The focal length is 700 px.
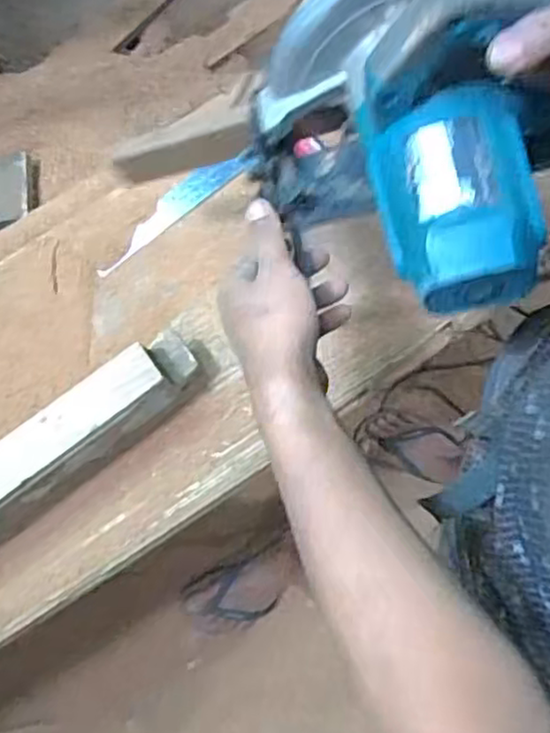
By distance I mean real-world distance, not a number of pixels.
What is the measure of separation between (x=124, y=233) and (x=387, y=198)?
462 millimetres

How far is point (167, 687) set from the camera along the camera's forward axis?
1430 millimetres

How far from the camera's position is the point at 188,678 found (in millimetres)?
1443

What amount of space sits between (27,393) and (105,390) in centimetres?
18.3

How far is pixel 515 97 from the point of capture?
1.398 ft

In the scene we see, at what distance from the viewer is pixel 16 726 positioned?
1.401 meters

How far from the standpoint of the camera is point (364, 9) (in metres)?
0.439

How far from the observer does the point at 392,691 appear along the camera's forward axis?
0.348 meters

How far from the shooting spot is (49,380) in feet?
2.689

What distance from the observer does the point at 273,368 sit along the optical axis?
0.429 metres

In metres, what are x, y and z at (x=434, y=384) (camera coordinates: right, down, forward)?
(0.321, 0.027, 1.454)

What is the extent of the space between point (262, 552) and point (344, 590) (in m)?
1.115

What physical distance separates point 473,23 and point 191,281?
51.6 cm

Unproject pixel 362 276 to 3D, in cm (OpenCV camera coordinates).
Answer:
(10.1, -11.0, 82.0)

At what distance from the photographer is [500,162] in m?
0.424

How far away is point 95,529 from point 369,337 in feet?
1.255

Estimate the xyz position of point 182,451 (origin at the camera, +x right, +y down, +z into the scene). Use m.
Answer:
(-0.108, 0.092, 0.802)
